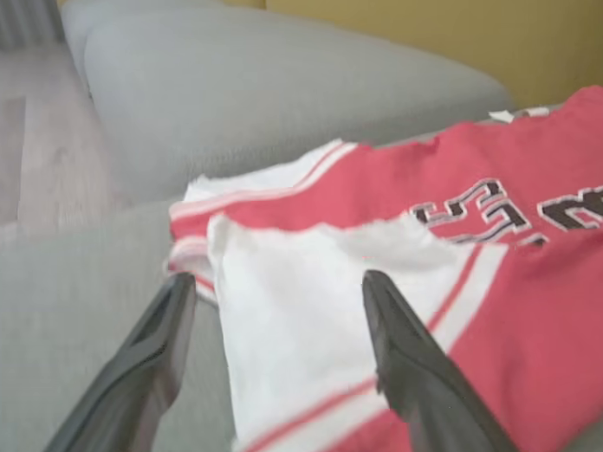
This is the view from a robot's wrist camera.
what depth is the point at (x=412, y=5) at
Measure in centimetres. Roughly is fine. roughly 87 cm
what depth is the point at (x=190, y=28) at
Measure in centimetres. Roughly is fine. roughly 95 cm
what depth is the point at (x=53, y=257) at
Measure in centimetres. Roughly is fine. roughly 25 cm
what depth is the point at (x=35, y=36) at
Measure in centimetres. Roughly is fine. roughly 288 cm
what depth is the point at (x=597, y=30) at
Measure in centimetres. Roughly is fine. roughly 61 cm
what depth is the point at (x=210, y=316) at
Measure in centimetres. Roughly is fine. roughly 20 cm
